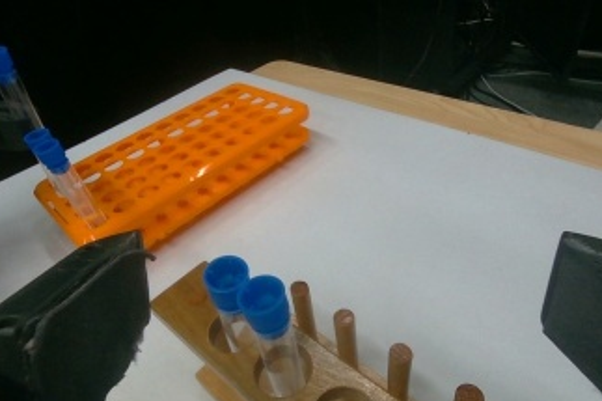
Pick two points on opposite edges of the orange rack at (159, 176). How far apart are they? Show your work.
True size: about 24.0 cm
Edges: (65, 231), (303, 103)
Size in pixels = sqrt((303 - 65)^2 + (231 - 103)^2) = 270 px
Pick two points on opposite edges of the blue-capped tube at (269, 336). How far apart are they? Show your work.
True size: about 1.3 cm
Edges: (257, 340), (293, 331)
Size in pixels = sqrt((293 - 257)^2 + (340 - 331)^2) = 37 px
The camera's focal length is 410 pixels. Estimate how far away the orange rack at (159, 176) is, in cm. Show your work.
Distance = focal length * true size / size in pixels = 410 * 24.0 / 270 = 36.4 cm
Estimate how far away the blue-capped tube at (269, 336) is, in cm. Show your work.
Distance = focal length * true size / size in pixels = 410 * 1.3 / 37 = 14.4 cm
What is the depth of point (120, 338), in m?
0.074
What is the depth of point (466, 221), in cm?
32.0
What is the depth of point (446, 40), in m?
1.469
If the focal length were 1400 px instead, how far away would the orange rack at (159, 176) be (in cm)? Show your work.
Distance = focal length * true size / size in pixels = 1400 * 24.0 / 270 = 124.4 cm
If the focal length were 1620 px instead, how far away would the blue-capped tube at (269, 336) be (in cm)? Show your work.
Distance = focal length * true size / size in pixels = 1620 * 1.3 / 37 = 56.9 cm
